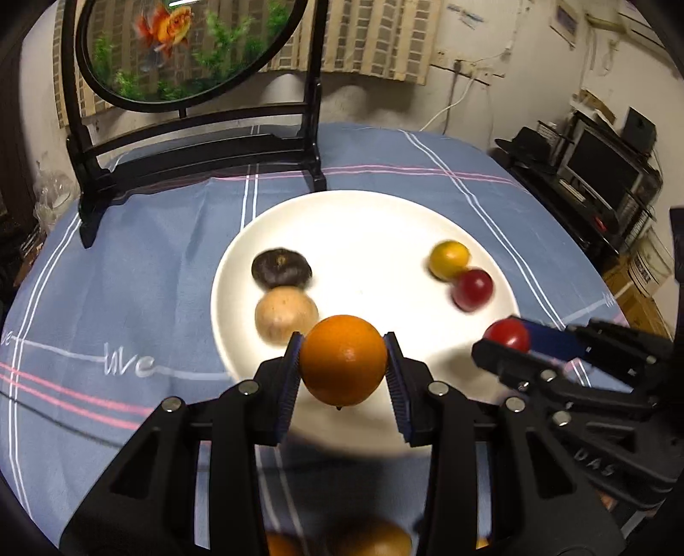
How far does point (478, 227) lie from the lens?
0.31 metres

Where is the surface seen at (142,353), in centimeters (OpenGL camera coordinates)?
(-15.6, -6.4, -15.4)

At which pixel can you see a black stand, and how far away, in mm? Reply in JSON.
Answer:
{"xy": [202, 155], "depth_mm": 293}

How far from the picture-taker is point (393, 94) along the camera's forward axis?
2.766 feet

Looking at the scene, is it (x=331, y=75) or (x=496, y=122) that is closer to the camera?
(x=331, y=75)

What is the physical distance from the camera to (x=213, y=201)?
29.4 cm

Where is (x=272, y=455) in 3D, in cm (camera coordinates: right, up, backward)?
(-4.4, -11.7, -13.3)

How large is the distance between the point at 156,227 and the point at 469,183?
1.491 feet

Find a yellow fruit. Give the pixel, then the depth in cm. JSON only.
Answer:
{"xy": [448, 260], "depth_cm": 22.5}

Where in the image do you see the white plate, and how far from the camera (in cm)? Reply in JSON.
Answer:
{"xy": [368, 240], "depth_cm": 26.5}

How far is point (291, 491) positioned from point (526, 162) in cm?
123.6

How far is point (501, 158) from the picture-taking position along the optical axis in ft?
3.51

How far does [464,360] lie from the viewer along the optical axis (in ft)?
0.62

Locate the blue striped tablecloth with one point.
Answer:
[107, 300]

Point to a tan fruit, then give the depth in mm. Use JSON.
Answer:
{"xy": [285, 314], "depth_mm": 170}

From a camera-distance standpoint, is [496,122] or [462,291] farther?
[496,122]

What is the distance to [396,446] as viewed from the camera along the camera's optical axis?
4.74 inches

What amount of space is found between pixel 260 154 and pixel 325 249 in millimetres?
182

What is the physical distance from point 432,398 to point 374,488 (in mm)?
113

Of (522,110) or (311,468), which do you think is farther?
(522,110)

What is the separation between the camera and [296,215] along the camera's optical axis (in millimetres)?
254

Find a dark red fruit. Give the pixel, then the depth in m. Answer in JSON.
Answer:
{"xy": [473, 290], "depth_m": 0.203}

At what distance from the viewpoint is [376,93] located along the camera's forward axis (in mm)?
833
